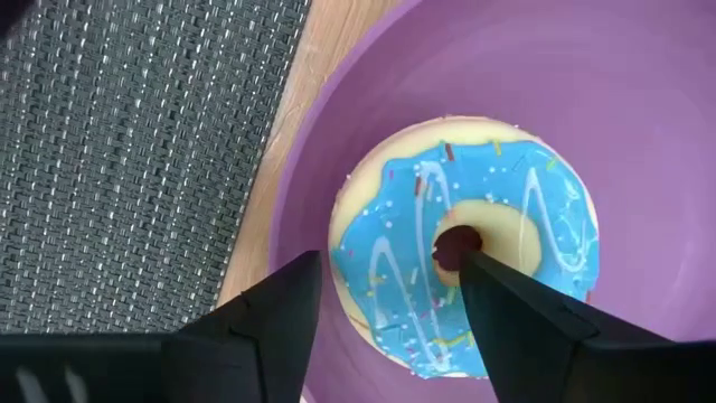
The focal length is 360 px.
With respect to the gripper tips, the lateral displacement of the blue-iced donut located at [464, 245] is 21 millimeters right.
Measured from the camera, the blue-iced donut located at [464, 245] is 110 millimeters away.
